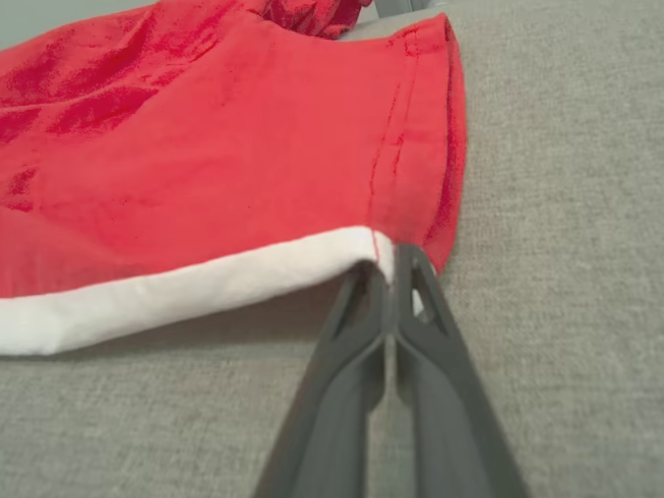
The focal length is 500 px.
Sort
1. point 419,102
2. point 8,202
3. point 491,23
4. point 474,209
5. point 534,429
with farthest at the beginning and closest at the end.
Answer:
point 491,23 → point 8,202 → point 419,102 → point 474,209 → point 534,429

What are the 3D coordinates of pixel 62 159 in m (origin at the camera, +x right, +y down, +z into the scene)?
(-0.109, -0.037, 0.211)

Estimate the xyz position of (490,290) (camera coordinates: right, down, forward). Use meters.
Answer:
(0.039, 0.010, 0.120)

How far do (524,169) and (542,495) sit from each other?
8.8 centimetres

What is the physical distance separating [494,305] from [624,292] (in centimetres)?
2.9

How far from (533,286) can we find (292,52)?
14.5 cm

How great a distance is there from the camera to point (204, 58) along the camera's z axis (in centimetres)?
22.0

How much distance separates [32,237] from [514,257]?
0.484 feet

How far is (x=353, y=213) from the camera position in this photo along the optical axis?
13.0 cm

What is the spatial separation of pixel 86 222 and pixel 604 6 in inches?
8.61

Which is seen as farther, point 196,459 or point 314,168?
point 314,168

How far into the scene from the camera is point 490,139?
6.15 inches

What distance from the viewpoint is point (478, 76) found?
0.185 meters

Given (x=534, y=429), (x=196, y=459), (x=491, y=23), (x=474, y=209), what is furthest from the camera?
(x=491, y=23)

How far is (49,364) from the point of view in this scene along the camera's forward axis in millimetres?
155

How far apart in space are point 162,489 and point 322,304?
55 millimetres

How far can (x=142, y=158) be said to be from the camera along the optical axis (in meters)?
0.193

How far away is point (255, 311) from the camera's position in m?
0.140

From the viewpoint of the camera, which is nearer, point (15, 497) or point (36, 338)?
point (15, 497)

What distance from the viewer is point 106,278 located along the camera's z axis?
14.6 centimetres

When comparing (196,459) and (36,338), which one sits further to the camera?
(36,338)

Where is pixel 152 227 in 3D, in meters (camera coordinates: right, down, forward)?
(-0.056, -0.007, 0.162)

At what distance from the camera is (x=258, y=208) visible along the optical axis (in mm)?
151
